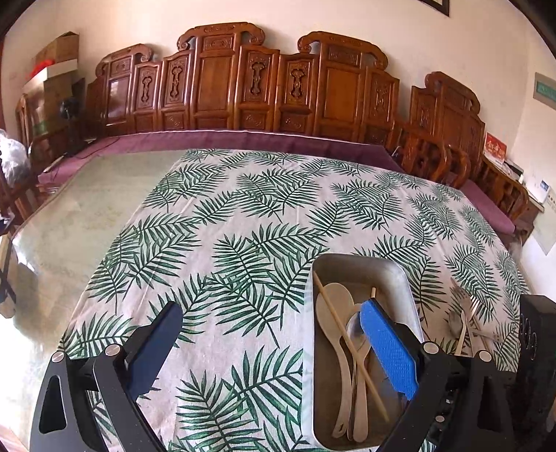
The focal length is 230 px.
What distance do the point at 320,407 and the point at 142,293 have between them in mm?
246

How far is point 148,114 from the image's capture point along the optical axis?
109.6 centimetres

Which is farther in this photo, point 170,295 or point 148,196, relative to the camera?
point 148,196

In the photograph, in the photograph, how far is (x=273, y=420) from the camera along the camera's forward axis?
0.15 metres

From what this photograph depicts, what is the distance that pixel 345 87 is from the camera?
1025 mm

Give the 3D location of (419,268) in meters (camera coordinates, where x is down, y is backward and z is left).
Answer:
(0.066, -0.313, -0.234)

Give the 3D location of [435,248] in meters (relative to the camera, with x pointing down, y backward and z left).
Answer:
(0.040, -0.361, -0.310)

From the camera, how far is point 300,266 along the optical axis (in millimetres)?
304

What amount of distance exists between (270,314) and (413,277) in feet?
0.76

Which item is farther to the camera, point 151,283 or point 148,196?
point 148,196

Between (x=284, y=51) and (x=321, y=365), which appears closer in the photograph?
(x=321, y=365)

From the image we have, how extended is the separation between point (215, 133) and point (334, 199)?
0.86 meters

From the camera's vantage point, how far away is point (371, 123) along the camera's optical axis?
110.1 centimetres

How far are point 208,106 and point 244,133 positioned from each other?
1.004ft

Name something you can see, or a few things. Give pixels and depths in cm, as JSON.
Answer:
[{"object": "tablecloth", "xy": [236, 217], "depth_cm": 37.2}]

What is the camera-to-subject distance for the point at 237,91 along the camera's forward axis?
41.63 inches

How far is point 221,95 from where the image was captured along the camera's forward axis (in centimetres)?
107.0

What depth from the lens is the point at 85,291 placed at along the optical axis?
221 millimetres
